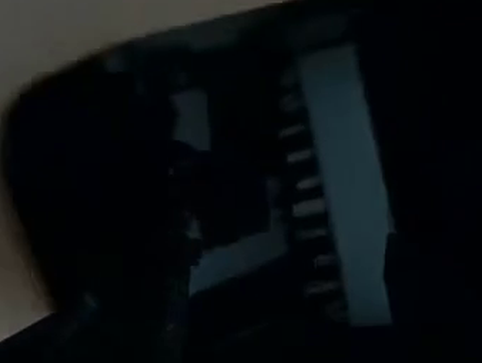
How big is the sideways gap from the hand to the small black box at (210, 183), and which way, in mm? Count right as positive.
-19
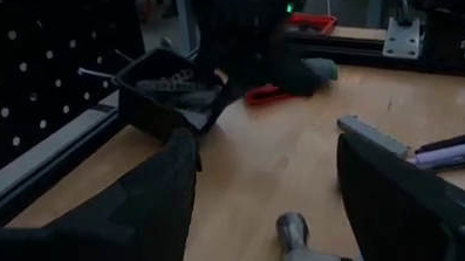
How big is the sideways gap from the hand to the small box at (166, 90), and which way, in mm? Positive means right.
-83
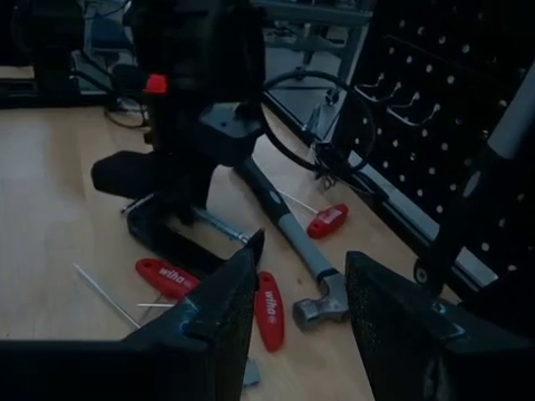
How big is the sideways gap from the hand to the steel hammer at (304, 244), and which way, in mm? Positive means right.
+33
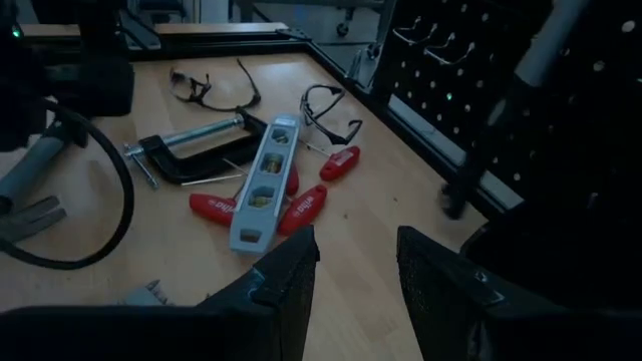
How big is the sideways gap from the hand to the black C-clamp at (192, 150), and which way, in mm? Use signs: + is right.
-173
